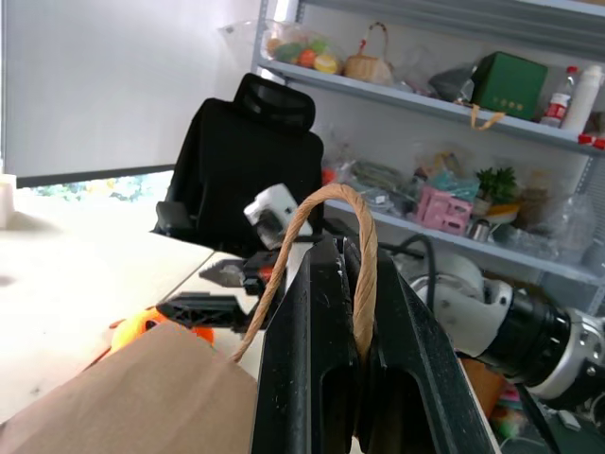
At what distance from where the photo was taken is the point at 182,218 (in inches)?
39.01

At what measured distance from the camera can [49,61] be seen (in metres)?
0.83

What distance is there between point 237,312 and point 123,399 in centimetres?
18.2

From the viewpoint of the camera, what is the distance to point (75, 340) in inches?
14.25

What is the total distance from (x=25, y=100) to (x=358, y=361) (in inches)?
40.22

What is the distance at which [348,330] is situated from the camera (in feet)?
0.20

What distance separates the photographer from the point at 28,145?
0.84 meters

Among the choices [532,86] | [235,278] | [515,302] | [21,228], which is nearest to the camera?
[515,302]

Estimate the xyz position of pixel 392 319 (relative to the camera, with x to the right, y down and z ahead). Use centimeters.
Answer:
(1.6, 1.6, 6.4)

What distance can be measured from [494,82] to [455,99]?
13.2 cm

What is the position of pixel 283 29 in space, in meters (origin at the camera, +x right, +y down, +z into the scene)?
(-0.072, -0.745, 1.391)

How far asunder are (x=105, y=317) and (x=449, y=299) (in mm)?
357

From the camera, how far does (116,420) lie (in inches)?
5.15

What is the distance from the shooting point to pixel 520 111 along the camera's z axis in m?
1.24

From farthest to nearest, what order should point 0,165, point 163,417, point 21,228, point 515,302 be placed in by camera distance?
1. point 0,165
2. point 21,228
3. point 515,302
4. point 163,417

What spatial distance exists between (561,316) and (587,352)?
2.8 cm

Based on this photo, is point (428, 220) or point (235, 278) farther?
point (428, 220)

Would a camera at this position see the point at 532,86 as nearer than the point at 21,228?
No

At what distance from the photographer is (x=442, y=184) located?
54.95 inches

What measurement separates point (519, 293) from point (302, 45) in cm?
132.2

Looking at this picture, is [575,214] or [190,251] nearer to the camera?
[190,251]

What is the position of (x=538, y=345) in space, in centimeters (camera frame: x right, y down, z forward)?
(17.5, 8.8, 27.2)

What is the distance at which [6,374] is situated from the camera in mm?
307
